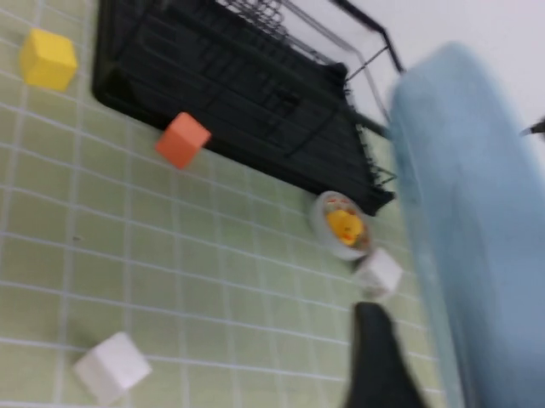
What's the distance from my viewpoint to the yellow duck near (342, 225)? Reply in plain English.
The yellow duck near (342, 225) lies at roughly 617 millimeters from the camera.
How much distance lies between the plate near (477, 212) and the yellow duck near (342, 225), point to point? Reply in plain English.
From the plate near (477, 212) to the yellow duck near (342, 225) it is 488 millimeters.
Tell me how far into the scene the plate near (477, 212) sits, measured from the camera. Reply in plain English.
The depth of the plate near (477, 212) is 130 millimeters.
